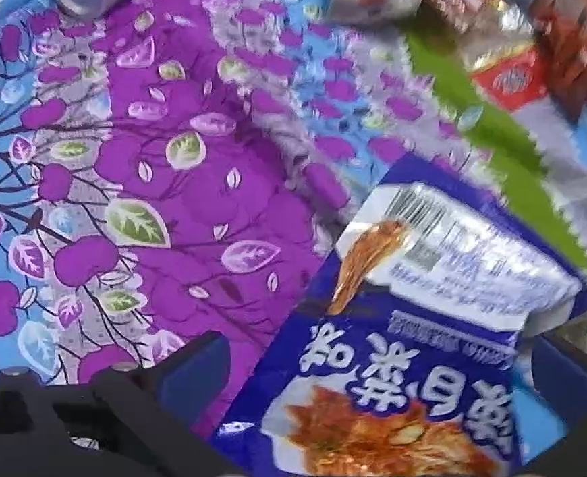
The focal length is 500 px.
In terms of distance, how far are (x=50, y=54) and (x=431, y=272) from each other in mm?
252

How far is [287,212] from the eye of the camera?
0.223 m

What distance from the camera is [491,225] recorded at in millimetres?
198

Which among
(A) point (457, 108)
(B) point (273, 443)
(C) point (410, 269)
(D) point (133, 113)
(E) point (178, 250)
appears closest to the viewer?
(B) point (273, 443)

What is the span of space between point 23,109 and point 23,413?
19.9 centimetres

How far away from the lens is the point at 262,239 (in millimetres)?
215

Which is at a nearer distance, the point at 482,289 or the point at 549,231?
the point at 482,289

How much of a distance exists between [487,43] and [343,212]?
0.230 meters

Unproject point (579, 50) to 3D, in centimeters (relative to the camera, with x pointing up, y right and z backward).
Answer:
(13.9, 20.5, -30.8)

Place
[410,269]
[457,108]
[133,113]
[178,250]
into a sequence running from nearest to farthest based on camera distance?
[410,269], [178,250], [133,113], [457,108]

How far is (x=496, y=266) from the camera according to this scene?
185 millimetres

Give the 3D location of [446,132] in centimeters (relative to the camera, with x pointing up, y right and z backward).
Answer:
(6.3, 9.0, -28.8)

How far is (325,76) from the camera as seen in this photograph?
1.022ft

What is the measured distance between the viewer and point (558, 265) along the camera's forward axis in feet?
0.629

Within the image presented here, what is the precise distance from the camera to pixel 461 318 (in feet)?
0.566

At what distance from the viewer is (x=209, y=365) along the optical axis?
0.413 ft

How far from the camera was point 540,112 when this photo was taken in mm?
323

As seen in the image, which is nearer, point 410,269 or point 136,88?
point 410,269

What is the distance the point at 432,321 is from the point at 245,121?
0.135 meters

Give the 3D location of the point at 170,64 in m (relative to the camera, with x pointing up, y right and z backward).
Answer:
(0.097, -0.073, -0.272)

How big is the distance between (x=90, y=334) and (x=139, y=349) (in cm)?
2.0

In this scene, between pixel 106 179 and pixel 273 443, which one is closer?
pixel 273 443

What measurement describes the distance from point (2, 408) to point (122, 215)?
13.6 cm
